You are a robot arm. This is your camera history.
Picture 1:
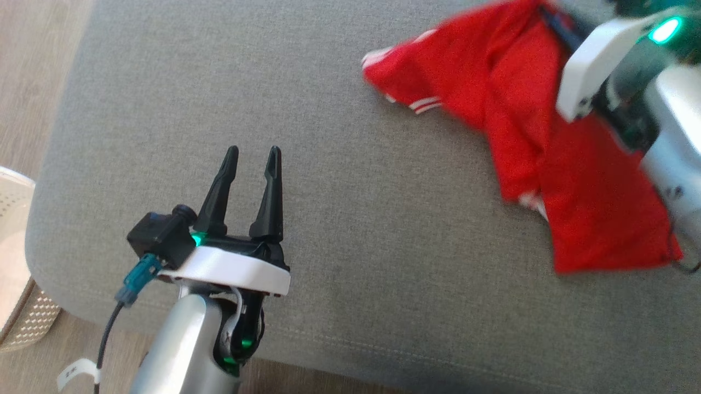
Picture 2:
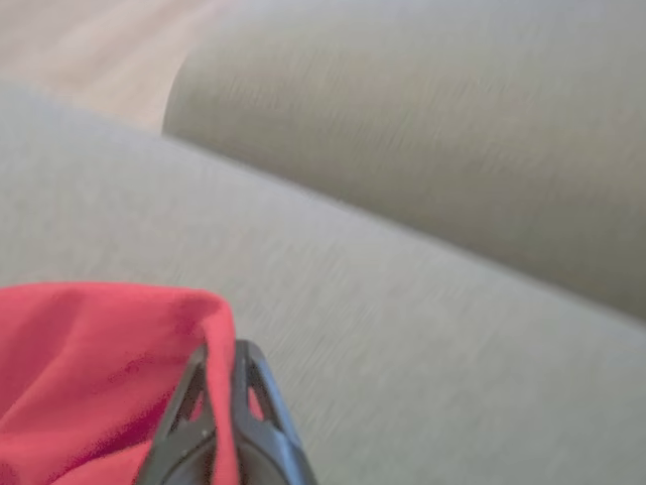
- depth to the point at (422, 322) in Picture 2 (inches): 9.7
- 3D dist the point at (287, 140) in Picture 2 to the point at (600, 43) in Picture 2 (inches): 10.5
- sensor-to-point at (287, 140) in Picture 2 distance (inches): 17.3
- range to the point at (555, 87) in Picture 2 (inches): 17.1
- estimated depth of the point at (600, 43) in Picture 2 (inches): 18.8
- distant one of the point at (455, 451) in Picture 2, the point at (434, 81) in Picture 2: point at (434, 81) in Picture 2
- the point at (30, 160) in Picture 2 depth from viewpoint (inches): 12.0
